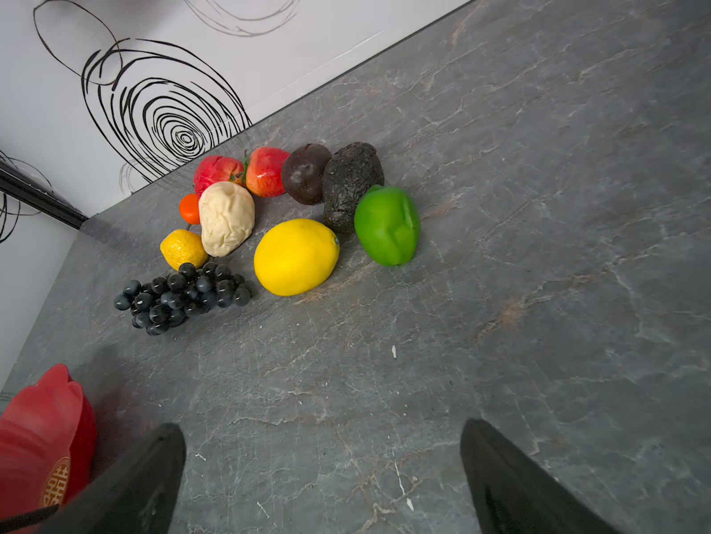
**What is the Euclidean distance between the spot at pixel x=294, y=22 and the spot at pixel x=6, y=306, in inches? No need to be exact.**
31 in

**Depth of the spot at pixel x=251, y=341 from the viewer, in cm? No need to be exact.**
30 cm

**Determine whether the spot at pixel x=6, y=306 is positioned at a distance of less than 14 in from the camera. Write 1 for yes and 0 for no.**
0

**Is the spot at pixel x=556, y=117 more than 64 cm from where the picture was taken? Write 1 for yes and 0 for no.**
0

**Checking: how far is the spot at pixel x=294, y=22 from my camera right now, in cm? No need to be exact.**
42 cm

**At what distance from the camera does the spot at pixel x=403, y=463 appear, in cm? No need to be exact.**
21 cm

